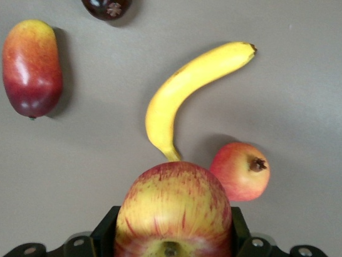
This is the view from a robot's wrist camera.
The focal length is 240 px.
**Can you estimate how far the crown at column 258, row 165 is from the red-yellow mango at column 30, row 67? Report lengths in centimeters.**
approx. 29.4 centimeters

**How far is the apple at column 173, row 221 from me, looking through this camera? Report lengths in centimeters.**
approx. 11.7 centimeters

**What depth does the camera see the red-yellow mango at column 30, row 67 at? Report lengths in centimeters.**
approx. 28.7 centimeters

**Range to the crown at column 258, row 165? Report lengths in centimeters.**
approx. 28.4 centimeters

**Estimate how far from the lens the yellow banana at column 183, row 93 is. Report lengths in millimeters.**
approx. 305 millimeters

